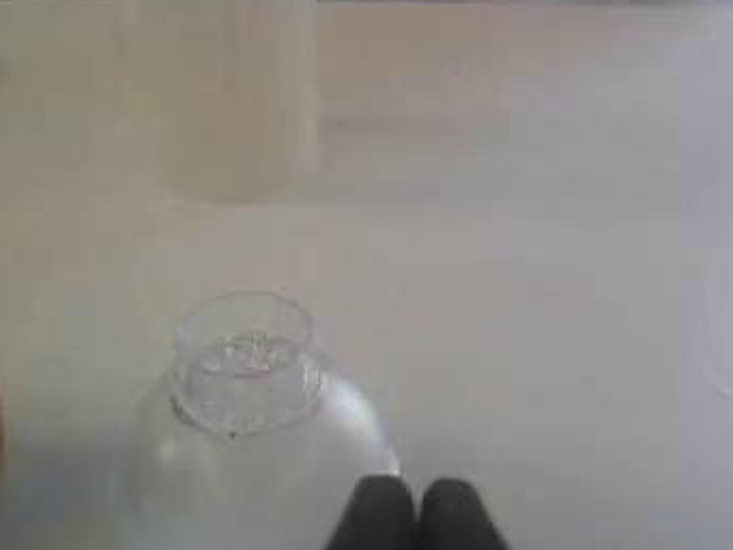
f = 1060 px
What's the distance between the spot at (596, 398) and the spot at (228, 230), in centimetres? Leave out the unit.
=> 19.0
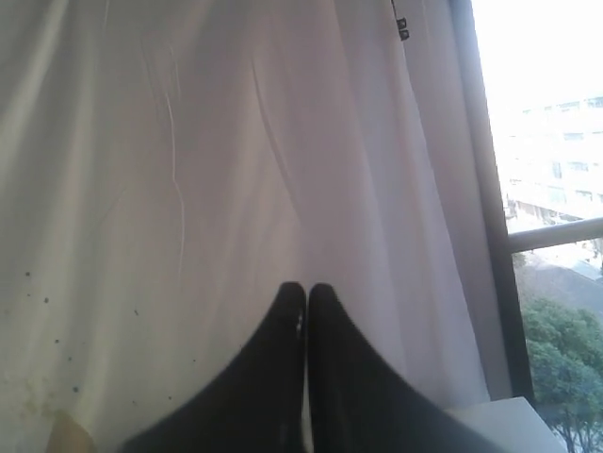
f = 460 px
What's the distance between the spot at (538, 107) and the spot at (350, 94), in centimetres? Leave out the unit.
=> 59.0
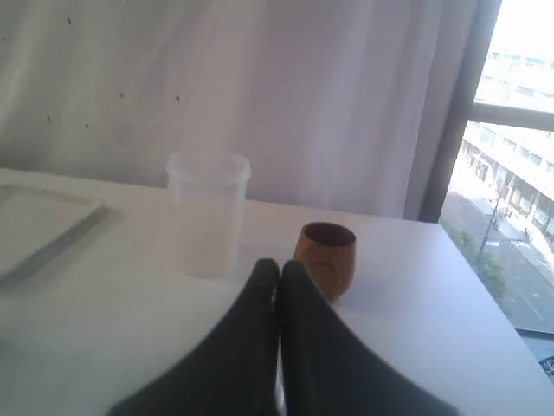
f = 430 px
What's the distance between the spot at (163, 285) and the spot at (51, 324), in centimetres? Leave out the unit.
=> 12.4
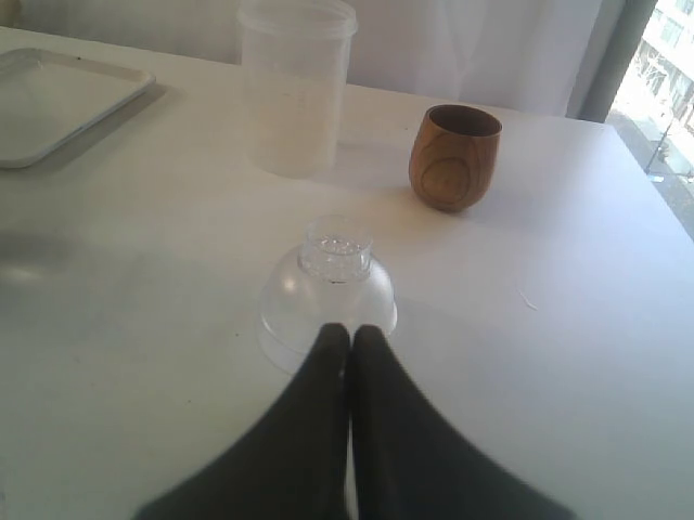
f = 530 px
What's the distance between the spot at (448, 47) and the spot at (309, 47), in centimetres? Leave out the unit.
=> 34.1
